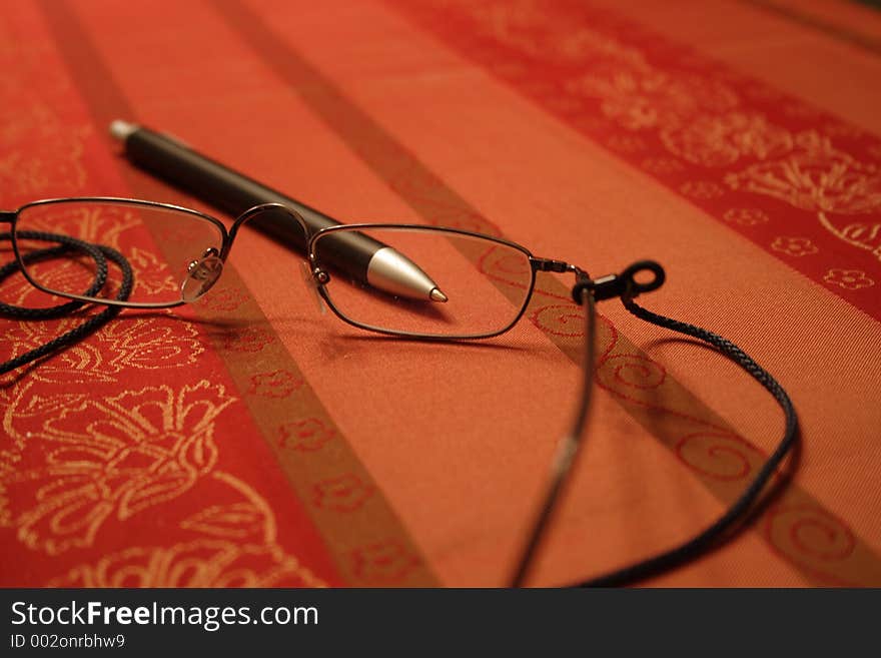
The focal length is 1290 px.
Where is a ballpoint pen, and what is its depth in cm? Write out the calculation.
Position in the image: (278, 227)
Endpoints: (110, 128), (444, 299)
Span in pixels = √((444 - 110)² + (299 - 128)²) = 375 px
Actual span ≈ 9.9 cm
Distance = focal length × actual span / span in pixels = 1290 × 9.9 / 375 = 34.1 cm
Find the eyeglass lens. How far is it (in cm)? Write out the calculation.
Position in the image: (454, 272)
Endpoints: (327, 282), (530, 286)
Span in pixels = √((530 - 327)² + (286 - 282)²) = 203 px
Actual span ≈ 4.9 cm
Distance = focal length × actual span / span in pixels = 1290 × 4.9 / 203 = 31.1 cm
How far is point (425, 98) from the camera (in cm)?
42.7
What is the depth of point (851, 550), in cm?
24.9
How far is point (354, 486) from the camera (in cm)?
26.1
